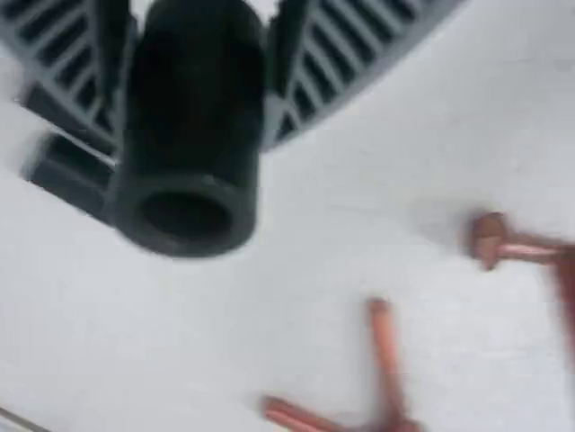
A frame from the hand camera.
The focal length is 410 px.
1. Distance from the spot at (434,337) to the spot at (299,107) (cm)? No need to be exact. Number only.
20
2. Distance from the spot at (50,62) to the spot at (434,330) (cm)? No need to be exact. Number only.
23
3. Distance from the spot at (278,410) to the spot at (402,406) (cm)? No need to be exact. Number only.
7
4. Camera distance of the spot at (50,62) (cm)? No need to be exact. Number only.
7
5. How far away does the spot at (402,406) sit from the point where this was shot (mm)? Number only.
216
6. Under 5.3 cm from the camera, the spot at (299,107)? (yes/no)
no
